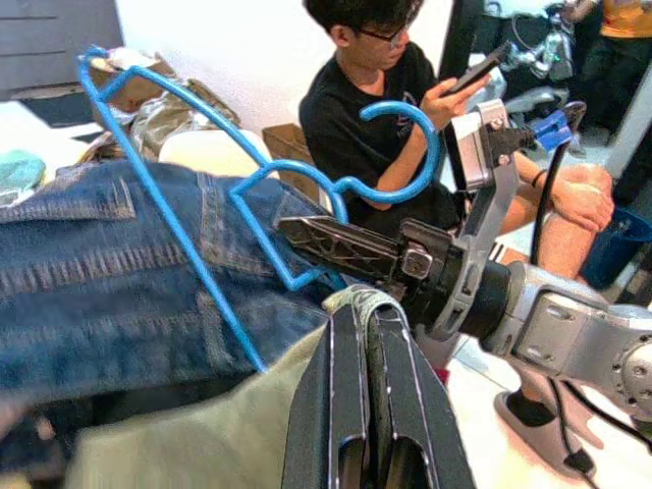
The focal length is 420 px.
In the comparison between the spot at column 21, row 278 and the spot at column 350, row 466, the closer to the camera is the spot at column 350, row 466.
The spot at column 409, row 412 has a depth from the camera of 7 centimetres.
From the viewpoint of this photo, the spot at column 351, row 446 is 7 centimetres away.
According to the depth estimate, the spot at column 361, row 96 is 92 centimetres from the camera.
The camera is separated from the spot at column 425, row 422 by 7 centimetres.
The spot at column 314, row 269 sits 26 centimetres from the camera.
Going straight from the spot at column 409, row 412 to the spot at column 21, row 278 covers 26 centimetres.
